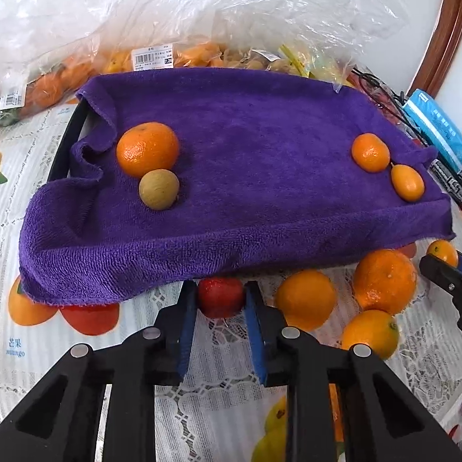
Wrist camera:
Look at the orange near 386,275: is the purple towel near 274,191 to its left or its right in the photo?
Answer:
left
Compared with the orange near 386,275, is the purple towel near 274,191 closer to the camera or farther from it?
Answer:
farther
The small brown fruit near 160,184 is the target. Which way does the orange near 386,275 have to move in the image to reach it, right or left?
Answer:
left
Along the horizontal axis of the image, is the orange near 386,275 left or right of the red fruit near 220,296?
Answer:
right
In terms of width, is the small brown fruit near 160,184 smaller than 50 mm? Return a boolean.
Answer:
true
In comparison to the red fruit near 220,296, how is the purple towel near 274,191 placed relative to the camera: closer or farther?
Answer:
farther
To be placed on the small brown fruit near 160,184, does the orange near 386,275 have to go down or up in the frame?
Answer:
up
